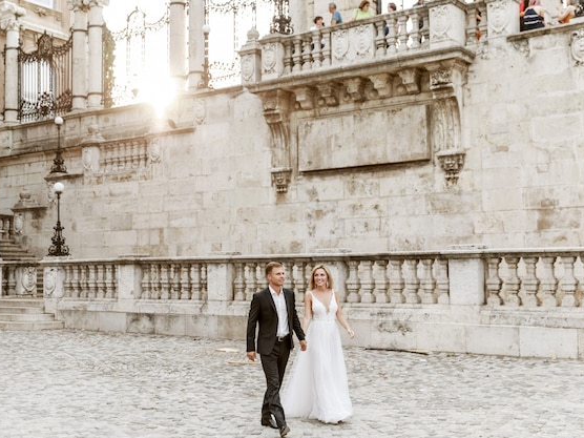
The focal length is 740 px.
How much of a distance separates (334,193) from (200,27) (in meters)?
8.00

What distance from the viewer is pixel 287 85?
17.9m

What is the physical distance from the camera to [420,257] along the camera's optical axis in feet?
43.4

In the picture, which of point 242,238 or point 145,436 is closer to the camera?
point 145,436

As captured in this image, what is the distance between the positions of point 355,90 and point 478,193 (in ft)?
12.2

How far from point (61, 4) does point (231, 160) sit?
16.5 metres

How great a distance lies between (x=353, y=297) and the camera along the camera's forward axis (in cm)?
1396

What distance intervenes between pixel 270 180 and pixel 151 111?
17.6 feet

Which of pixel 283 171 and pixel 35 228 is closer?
pixel 283 171

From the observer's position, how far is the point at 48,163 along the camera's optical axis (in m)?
25.0

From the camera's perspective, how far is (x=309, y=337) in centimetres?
834

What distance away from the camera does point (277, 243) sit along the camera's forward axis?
18.6 meters

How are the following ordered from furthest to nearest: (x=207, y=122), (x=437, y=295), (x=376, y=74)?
1. (x=207, y=122)
2. (x=376, y=74)
3. (x=437, y=295)

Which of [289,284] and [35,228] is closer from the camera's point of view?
[289,284]

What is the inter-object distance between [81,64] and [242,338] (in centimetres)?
1437

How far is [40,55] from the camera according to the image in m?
27.9

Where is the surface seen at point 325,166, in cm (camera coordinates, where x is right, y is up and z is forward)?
(80, 127, 1799)

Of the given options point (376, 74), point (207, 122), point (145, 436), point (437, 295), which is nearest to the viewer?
point (145, 436)

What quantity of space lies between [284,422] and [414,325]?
20.0 ft

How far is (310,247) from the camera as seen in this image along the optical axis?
1810 centimetres

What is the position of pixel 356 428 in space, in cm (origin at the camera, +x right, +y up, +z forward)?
(66, -214, 763)

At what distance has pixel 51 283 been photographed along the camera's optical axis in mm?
18544

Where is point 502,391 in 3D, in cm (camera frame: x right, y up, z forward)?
(261, -214, 926)
